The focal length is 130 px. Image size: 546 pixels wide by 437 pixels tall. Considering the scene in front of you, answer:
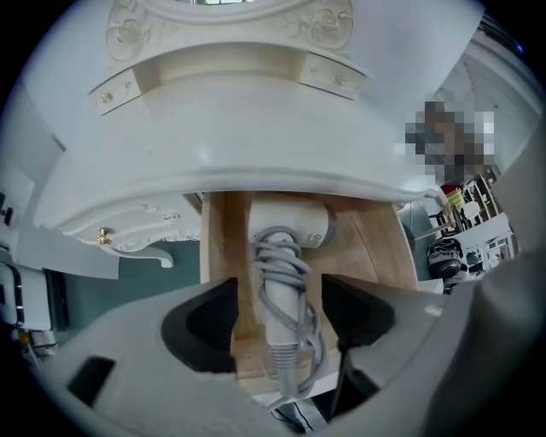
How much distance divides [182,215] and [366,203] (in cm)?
35.2

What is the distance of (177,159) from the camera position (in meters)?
0.10

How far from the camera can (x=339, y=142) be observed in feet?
0.46

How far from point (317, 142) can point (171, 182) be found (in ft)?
0.51

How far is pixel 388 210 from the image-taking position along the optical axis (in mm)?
210

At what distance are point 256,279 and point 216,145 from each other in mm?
180

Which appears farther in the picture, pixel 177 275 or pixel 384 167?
pixel 177 275

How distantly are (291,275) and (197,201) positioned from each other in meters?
0.14

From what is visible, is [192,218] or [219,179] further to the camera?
[192,218]

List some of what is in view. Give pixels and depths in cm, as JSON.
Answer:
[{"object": "drawer", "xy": [375, 247], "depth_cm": 23.5}, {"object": "hair dryer", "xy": [286, 226], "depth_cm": 15.1}]

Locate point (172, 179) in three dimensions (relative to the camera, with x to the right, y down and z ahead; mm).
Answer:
(-91, -34, 92)

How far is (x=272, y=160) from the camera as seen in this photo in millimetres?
112

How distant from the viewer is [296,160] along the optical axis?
11.6 centimetres

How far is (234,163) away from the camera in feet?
0.34

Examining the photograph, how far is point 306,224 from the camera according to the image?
0.16m

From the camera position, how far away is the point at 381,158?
151mm

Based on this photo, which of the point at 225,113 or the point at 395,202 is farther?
the point at 395,202

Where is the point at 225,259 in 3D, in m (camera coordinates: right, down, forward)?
(-0.077, 0.062, 0.179)
